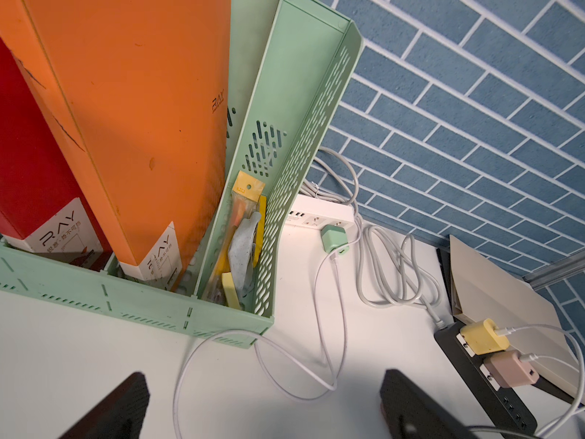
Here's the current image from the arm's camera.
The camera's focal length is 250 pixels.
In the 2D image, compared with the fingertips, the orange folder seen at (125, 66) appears higher.
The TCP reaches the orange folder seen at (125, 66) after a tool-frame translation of 0.086 m to the left, 0.107 m up and 0.117 m forward.
